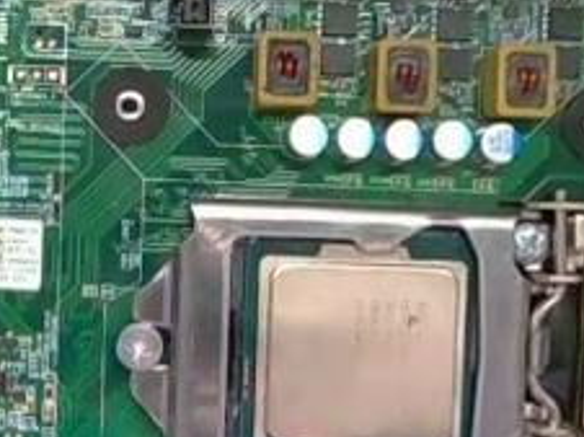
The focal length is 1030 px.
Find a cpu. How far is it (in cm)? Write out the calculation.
Position in the image: (360, 347)
Opposite edges: (259, 356), (463, 356)
Size in pixels = 463 - 259 = 204 px
Real size ≈ 3.2 cm
Distance from the camera = focal length * real size / size in pixels = 1030 * 3.2 / 204 = 16.2 cm
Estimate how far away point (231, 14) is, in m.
0.162
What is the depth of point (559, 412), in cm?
16.4
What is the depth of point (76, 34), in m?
0.162
